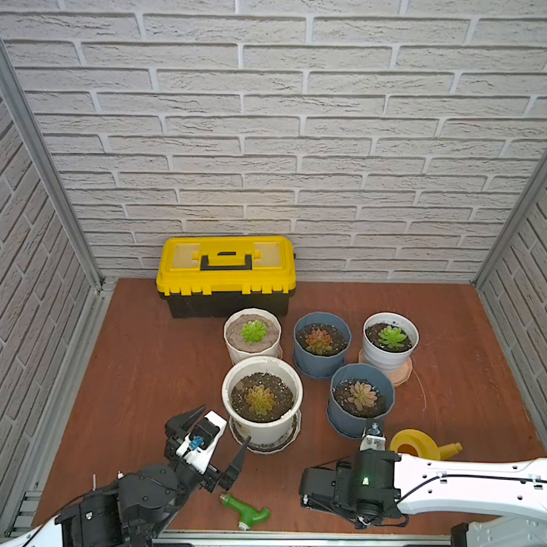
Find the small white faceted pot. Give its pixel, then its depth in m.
(248, 333), 0.949 m
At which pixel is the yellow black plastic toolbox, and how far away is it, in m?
(213, 282), 1.018 m
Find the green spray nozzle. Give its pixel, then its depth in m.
(249, 517), 0.797 m
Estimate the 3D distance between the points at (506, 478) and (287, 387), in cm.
49.8
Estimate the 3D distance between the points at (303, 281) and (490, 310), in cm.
57.8
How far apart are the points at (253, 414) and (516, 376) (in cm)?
74.5
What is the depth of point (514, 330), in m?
1.107
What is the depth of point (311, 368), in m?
0.965
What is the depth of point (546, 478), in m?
0.442
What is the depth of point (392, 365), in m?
0.967
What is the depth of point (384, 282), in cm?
126.2
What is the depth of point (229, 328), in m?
0.984
